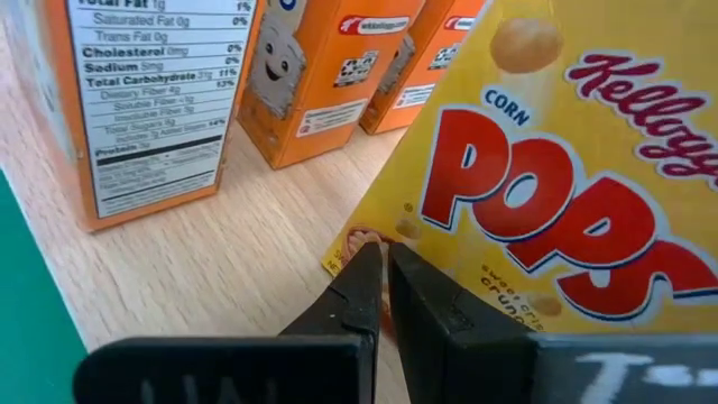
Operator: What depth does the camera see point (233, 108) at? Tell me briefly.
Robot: Looks like 10.7cm.
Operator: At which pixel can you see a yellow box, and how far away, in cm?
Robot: (562, 192), 7.7cm
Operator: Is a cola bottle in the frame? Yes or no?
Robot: no
